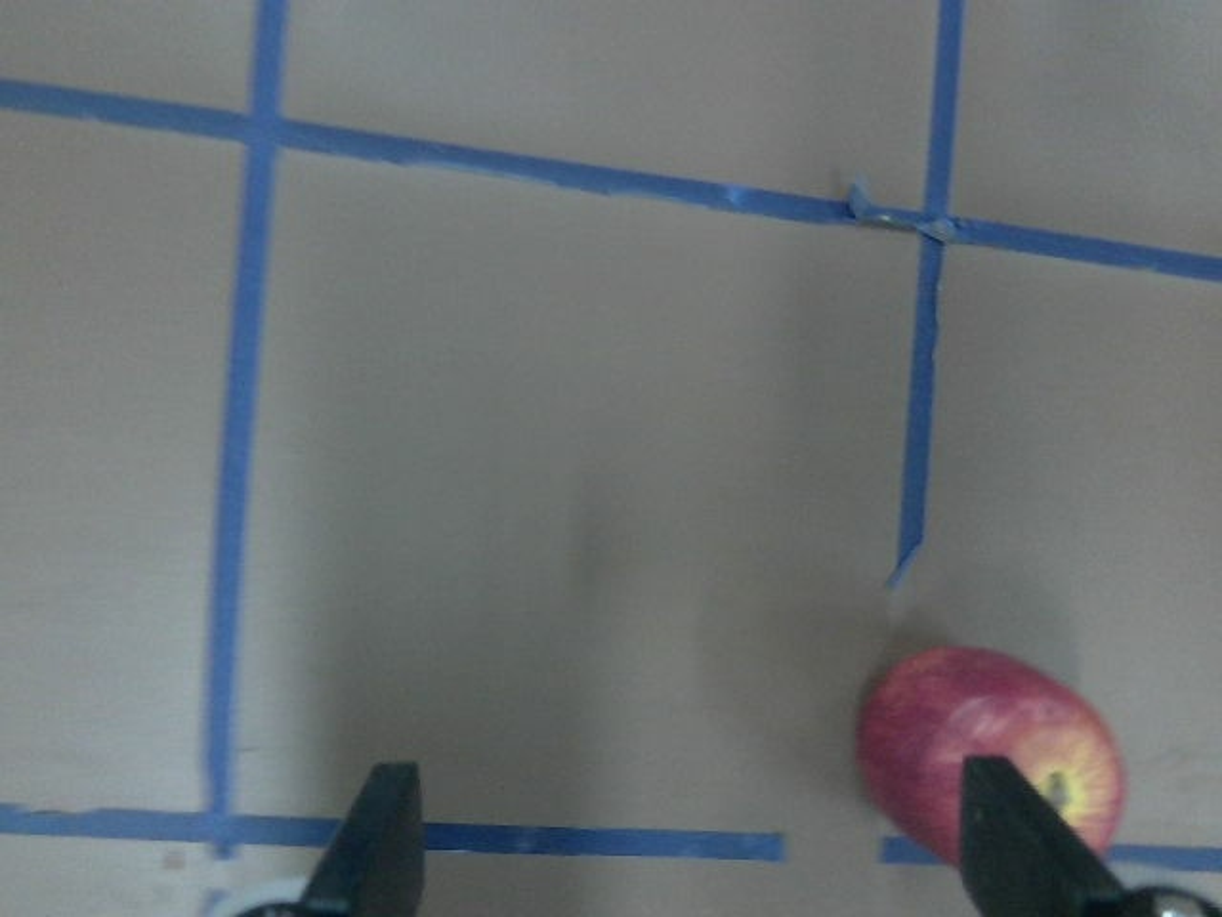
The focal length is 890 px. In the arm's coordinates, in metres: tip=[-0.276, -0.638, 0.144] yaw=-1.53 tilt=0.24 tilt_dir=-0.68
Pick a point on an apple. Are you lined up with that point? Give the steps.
Apple: at (948, 705)
Where the gripper would land: (585, 653)
Gap right in the image ≈ 0.114 m
Gap up in the image ≈ -0.017 m
Image right, in the arm's axes = (cos(yaw), sin(yaw)) = (cos(-1.53), sin(-1.53)) = (0.041, -0.999)
Image up, in the arm's axes = (-sin(yaw), cos(yaw)) = (0.999, 0.041)
Move = gap right × image right + gap up × image up = 0.114 × (0.041, -0.999) + (-0.017) × (0.999, 0.041) = (-0.012, -0.115) m
Target = tip + move = (-0.276, -0.638) + (-0.012, -0.115) = (-0.288, -0.753) m
Length of the move = √((-0.012)² + (-0.115)²) = 0.116 m
Lined up (within 0.02 m)? 0.116 ≥ 0.02, so no
